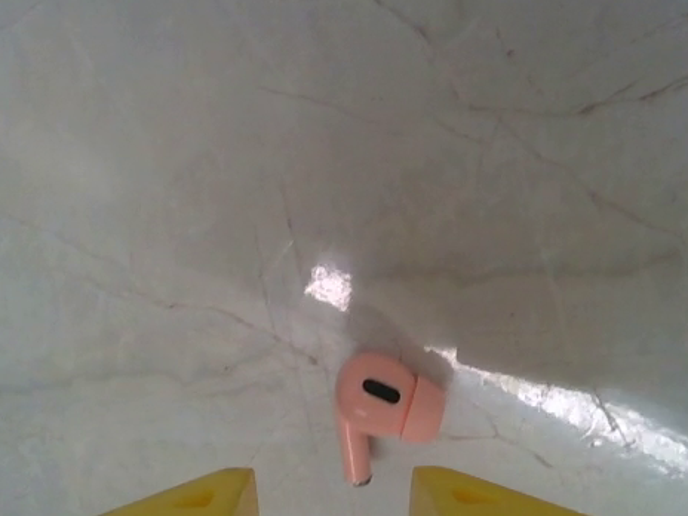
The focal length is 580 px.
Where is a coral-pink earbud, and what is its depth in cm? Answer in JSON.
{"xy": [383, 401], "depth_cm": 10.8}
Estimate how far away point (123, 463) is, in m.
0.157
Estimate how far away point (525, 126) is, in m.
0.095
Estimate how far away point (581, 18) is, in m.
0.087
